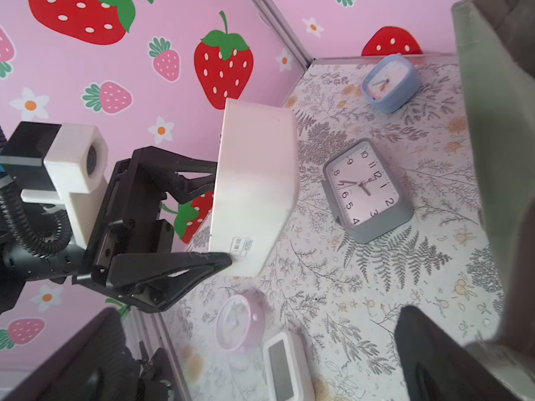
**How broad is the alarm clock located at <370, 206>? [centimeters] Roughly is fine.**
11 cm

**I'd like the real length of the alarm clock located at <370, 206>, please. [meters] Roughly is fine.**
0.16 m

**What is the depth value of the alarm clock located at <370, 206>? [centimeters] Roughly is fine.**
46 cm

